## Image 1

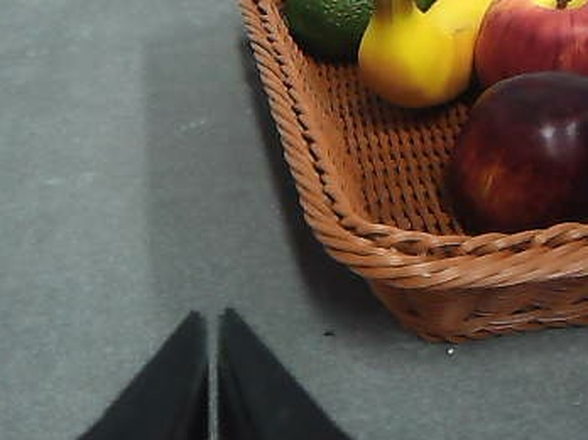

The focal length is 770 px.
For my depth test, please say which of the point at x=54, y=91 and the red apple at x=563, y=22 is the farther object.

the point at x=54, y=91

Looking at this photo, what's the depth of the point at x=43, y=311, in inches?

11.6 inches

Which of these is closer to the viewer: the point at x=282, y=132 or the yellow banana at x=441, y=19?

the point at x=282, y=132

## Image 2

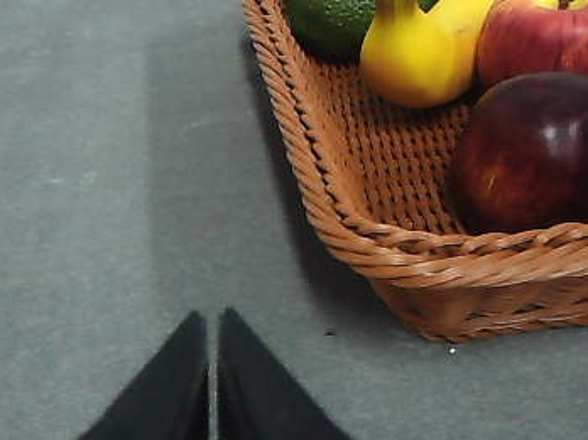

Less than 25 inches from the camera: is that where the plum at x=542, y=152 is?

yes

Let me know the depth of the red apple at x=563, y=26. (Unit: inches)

12.5 inches

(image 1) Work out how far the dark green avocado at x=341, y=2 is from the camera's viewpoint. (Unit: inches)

15.8 inches

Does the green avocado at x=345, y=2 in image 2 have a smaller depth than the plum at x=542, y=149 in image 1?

no

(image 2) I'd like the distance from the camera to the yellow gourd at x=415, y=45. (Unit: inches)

12.8 inches

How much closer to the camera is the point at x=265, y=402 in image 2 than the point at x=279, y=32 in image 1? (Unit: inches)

9.9 inches

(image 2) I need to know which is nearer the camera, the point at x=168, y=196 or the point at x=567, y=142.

the point at x=567, y=142

